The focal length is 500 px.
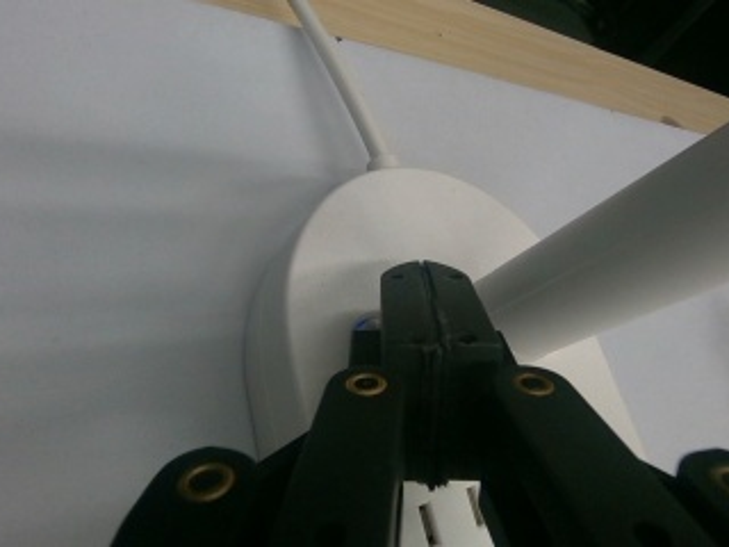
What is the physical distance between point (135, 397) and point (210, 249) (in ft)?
0.136

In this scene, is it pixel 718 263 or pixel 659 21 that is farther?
pixel 659 21

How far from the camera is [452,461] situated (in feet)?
0.250

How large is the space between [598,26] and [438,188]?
2561 millimetres

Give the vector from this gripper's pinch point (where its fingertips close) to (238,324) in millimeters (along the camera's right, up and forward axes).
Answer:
(-44, -5, 13)

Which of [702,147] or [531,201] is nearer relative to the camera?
[702,147]

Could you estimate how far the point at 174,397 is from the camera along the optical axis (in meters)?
0.112

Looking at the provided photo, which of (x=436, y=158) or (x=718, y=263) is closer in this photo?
(x=718, y=263)

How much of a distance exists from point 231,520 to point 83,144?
0.112 m

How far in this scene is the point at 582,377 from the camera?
0.135m

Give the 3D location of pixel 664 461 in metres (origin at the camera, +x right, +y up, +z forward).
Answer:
(0.116, -0.073, 0.187)

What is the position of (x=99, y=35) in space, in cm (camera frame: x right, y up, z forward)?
(-7.6, 6.8, 14.1)

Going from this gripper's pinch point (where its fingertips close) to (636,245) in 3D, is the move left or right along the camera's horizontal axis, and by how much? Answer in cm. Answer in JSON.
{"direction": "right", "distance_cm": 3.2}

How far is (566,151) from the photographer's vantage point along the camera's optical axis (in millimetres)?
250

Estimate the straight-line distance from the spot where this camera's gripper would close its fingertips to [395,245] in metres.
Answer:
0.018

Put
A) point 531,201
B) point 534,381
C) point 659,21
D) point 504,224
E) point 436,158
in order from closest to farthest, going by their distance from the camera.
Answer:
1. point 534,381
2. point 504,224
3. point 436,158
4. point 531,201
5. point 659,21

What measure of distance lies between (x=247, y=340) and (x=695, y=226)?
0.317 ft

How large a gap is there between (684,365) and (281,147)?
0.202 m

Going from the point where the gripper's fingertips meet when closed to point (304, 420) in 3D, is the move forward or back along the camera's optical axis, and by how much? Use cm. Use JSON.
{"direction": "back", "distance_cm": 2.0}

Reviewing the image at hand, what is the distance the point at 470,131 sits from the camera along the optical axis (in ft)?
0.704

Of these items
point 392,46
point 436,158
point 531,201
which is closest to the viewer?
point 436,158

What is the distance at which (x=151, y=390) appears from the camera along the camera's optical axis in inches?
4.35

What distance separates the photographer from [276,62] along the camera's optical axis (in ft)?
0.564

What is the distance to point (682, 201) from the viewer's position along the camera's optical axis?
72 millimetres

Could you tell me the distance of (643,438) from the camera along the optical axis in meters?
0.187

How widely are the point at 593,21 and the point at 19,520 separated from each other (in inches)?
105.36

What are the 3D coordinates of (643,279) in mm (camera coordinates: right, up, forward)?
(46, -1, 81)
